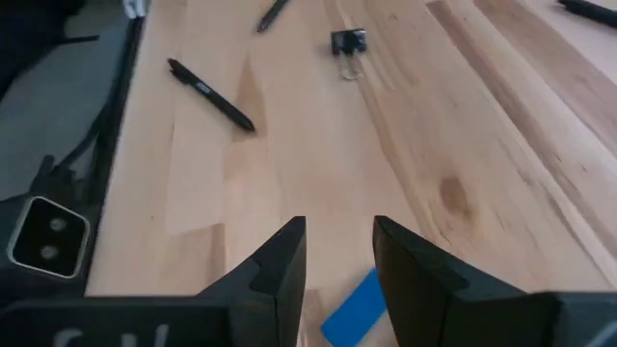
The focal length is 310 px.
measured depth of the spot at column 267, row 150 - 243 mm.
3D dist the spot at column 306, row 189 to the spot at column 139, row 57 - 258 mm.
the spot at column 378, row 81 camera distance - 268 mm.
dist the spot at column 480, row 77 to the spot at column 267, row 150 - 184 mm.
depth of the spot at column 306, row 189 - 219 mm.
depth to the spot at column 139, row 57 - 336 mm.
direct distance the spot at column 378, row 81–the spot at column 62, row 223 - 250 mm.
